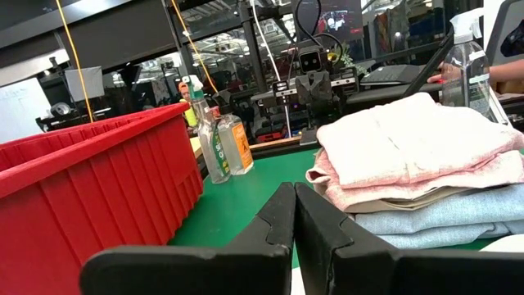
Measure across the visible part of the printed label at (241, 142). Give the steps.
Physical size: about 11.7 cm
Opposite edges: (236, 125), (249, 165)
Size in the image = sqrt((249 - 236)^2 + (165 - 125)^2) = 42 px
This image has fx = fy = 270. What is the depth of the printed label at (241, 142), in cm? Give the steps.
Distance = focal length * physical size / size in the image = 270 * 11.7 / 42 = 75.2 cm
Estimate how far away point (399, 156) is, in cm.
33.0
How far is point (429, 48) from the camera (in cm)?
327.8
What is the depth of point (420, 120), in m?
0.381
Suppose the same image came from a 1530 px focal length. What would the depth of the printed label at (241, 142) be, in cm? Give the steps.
Distance = focal length * physical size / size in the image = 1530 * 11.7 / 42 = 426.2 cm
